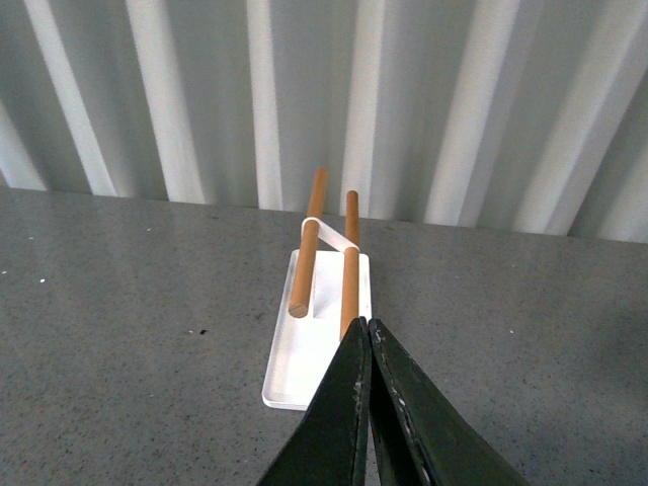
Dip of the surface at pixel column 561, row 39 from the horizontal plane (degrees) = 83°
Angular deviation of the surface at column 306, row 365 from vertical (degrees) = 90°
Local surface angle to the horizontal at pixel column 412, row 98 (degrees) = 87°
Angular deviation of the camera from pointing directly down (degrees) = 57°
